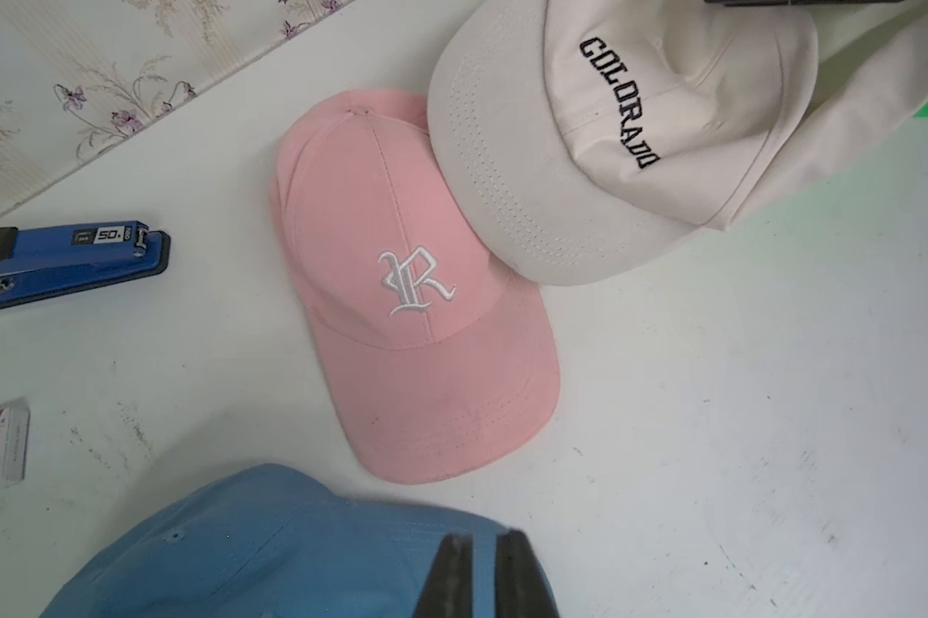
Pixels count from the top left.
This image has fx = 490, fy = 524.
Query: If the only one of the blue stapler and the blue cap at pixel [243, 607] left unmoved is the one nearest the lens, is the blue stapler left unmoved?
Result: no
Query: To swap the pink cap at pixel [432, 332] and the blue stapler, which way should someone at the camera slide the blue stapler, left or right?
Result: right
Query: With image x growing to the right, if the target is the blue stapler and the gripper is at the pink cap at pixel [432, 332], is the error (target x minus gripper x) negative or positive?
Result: negative
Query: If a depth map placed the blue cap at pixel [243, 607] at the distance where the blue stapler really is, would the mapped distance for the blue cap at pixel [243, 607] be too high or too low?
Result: too high
